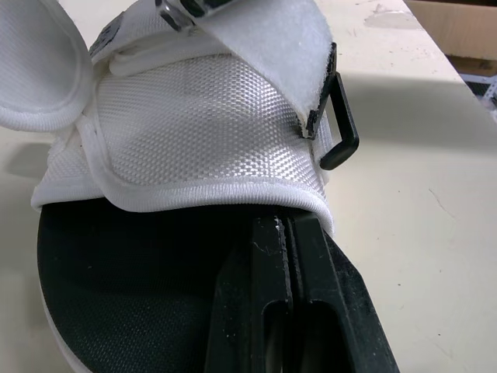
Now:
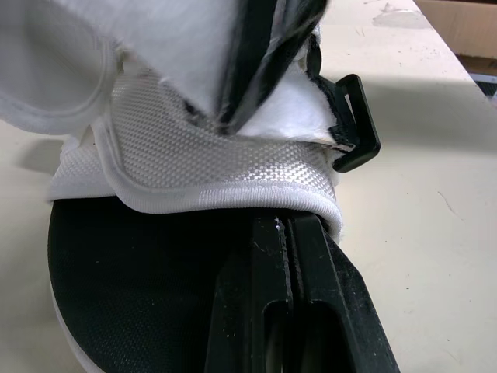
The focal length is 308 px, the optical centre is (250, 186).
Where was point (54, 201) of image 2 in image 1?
[43, 206]
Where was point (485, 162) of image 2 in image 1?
[476, 158]
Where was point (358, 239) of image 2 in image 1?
[349, 237]
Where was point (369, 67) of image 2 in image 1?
[361, 67]
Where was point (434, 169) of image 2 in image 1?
[425, 166]
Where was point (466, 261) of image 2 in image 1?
[458, 257]
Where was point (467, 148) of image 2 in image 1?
[458, 145]
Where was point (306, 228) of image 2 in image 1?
on the gripper
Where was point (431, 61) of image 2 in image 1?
[422, 61]
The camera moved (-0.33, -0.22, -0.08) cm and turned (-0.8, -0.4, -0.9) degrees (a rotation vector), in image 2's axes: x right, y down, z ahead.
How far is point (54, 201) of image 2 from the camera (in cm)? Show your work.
Same point in image 1: (43, 206)
Lens distortion: small
Without the rotation = (43, 206) rotated by (0.8, 0.4, 0.9) degrees = (46, 198)
Disparity in x = 46 - 54 = -8 px, too small to triangulate
Depth by eye ~ 12.3 cm
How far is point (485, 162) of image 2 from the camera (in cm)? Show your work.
Same point in image 1: (476, 158)
Lens distortion: small
Without the rotation = (476, 158) rotated by (0.8, 0.4, 0.9) degrees = (480, 157)
Disparity in x = 480 - 485 = -5 px, too small to triangulate
Depth by eye ~ 16.7 cm
